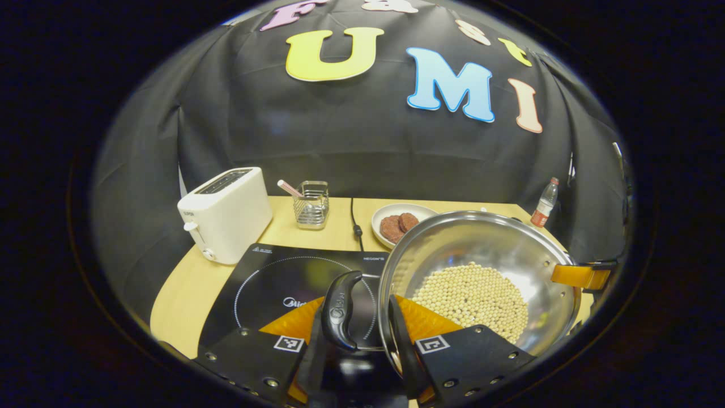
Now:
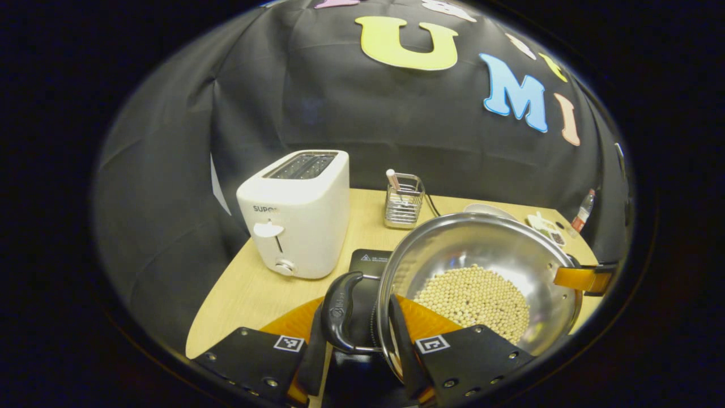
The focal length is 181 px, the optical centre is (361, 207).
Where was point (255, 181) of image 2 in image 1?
[189, 196]
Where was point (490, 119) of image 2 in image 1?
[418, 116]
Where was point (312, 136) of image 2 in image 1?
[251, 153]
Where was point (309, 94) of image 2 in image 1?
[246, 117]
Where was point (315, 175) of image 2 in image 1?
[220, 191]
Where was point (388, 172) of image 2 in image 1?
[282, 182]
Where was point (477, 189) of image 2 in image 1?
[411, 189]
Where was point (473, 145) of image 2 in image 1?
[398, 146]
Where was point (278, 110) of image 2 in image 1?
[226, 133]
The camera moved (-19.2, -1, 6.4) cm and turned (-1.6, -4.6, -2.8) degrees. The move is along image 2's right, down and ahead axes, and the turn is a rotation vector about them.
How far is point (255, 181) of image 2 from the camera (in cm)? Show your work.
Match in image 1: (189, 196)
Lens distortion: too large to triangulate
Estimated depth ≈ 20.8 cm
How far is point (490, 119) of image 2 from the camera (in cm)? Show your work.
Match in image 1: (418, 116)
Lens distortion: too large to triangulate
Estimated depth ≈ 42.9 cm
